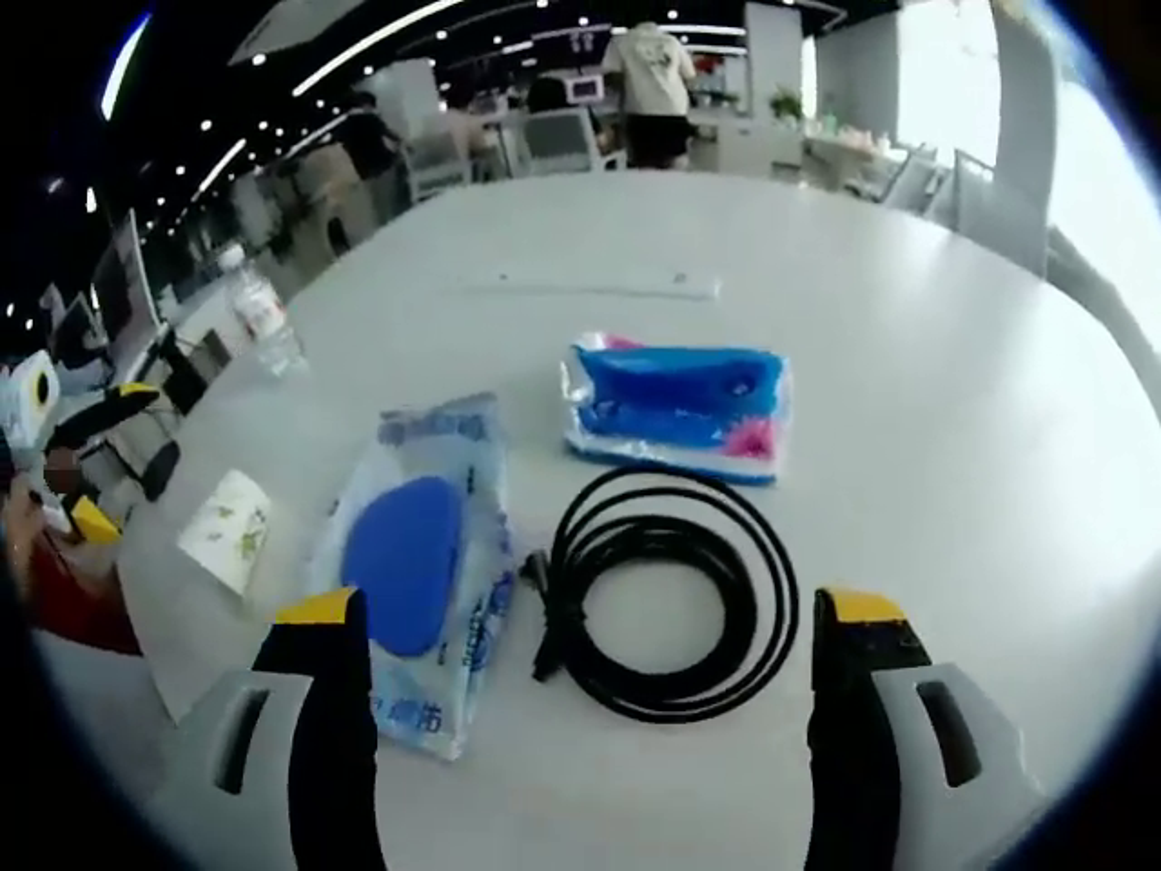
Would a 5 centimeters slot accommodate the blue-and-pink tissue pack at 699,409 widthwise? nope
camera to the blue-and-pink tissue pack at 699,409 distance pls Close to 22.9 centimeters.
